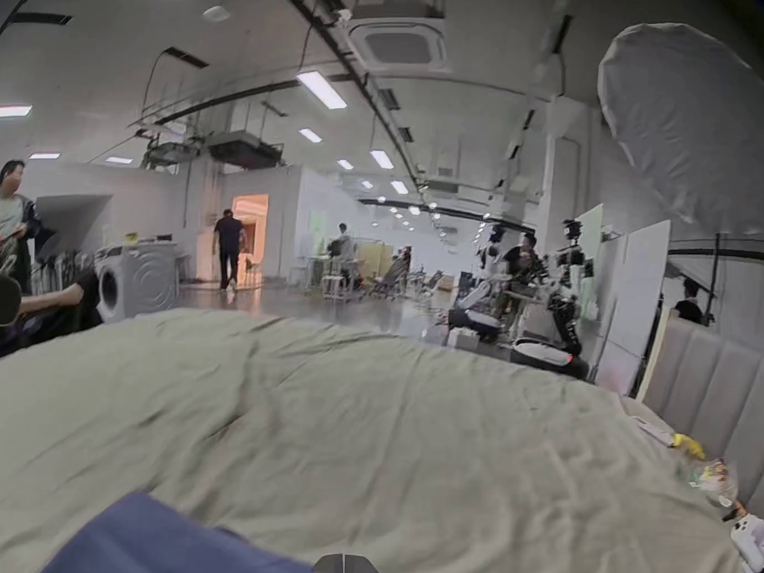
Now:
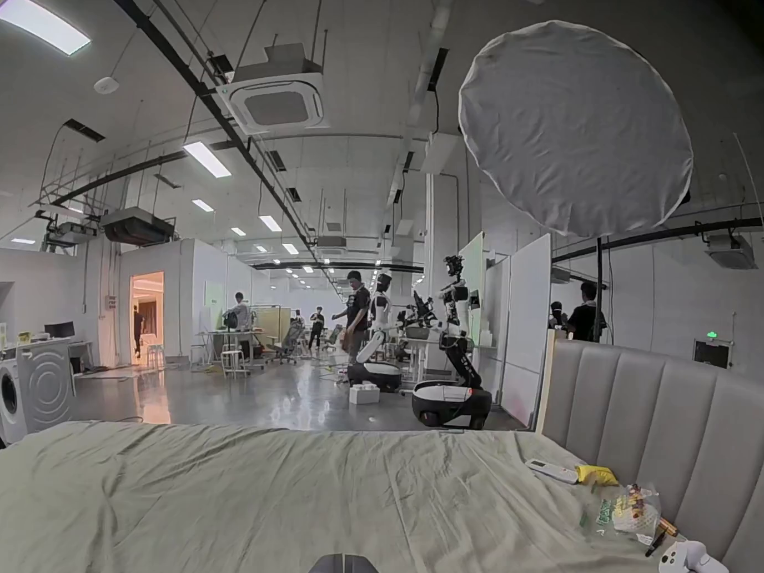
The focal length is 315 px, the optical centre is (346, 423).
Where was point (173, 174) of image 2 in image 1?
[282, 102]
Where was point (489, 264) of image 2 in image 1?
[605, 238]
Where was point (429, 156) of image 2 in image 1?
[551, 117]
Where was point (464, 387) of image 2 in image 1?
[565, 352]
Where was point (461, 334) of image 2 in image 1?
[571, 298]
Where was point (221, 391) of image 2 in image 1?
[316, 315]
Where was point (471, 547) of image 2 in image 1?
[593, 458]
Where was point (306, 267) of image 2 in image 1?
[413, 209]
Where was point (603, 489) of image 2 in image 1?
[692, 459]
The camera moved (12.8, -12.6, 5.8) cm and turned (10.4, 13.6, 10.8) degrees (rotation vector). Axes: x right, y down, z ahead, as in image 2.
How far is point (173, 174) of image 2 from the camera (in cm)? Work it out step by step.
Same point in image 1: (282, 102)
Lens distortion: too large to triangulate
Estimated depth: about 464.3 cm
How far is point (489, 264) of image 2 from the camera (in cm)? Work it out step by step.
Same point in image 1: (605, 238)
Lens distortion: too large to triangulate
Estimated depth: about 365.5 cm
